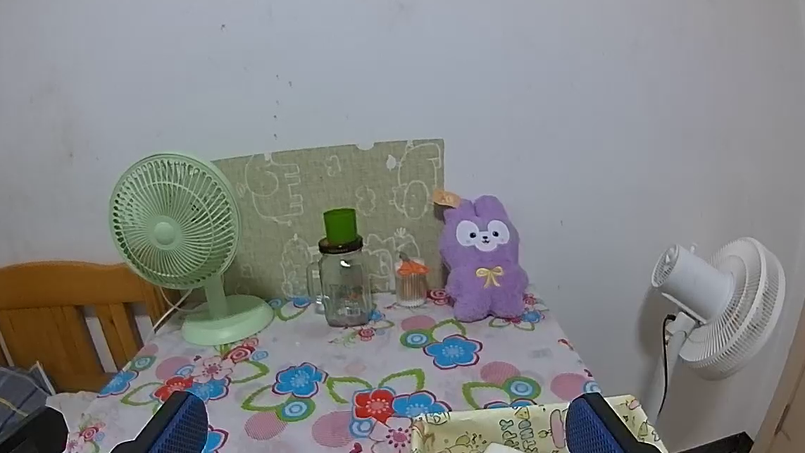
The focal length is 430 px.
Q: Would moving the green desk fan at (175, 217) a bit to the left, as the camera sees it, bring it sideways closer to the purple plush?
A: no
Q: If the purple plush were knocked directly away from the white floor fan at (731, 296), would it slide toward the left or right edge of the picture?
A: left
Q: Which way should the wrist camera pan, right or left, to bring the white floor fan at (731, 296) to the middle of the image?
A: right
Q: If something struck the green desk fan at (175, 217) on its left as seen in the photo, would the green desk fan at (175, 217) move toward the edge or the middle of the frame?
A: the middle
